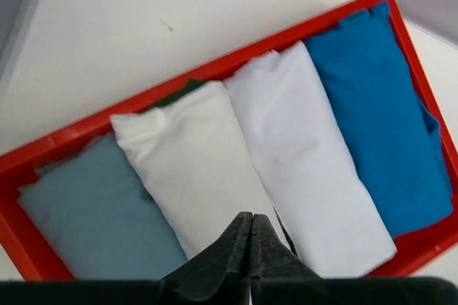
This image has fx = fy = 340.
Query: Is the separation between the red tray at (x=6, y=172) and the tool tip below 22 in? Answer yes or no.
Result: Yes
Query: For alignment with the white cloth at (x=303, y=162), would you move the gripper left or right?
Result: Right
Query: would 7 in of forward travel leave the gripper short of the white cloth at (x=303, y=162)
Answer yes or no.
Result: No
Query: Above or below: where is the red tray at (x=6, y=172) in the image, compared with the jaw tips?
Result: Above
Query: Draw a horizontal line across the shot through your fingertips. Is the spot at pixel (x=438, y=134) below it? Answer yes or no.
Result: No
